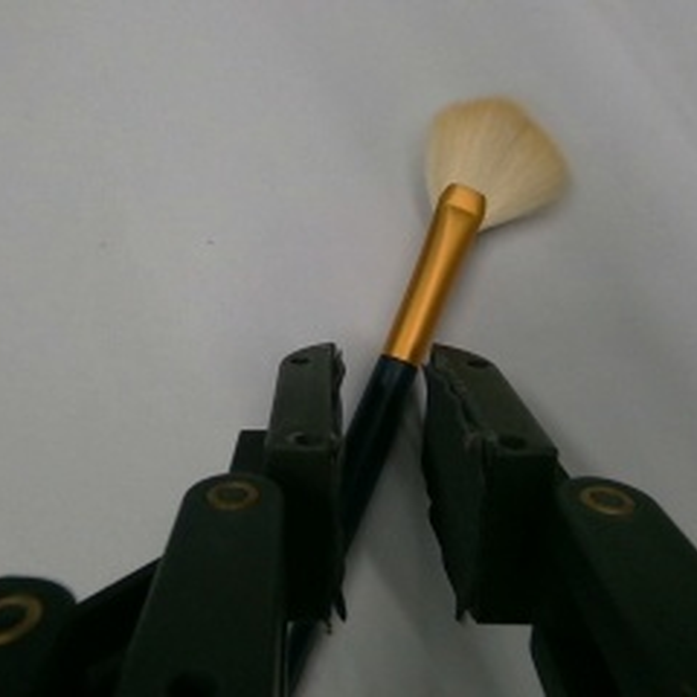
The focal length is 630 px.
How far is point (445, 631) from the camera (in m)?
0.10
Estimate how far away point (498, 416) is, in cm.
7.4
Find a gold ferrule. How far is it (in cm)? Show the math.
Pixel: (463, 204)
Edges: (406, 358), (468, 189)
Size in pixels = √((468 - 406)² + (358 - 189)²) = 180 px
True size ≈ 3.3 cm
Depth = focal length × true size / size in pixels = 630 × 3.3 / 180 = 11.6 cm
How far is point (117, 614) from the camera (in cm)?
6.3
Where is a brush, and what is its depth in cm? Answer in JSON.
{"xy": [498, 166], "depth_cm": 11.4}
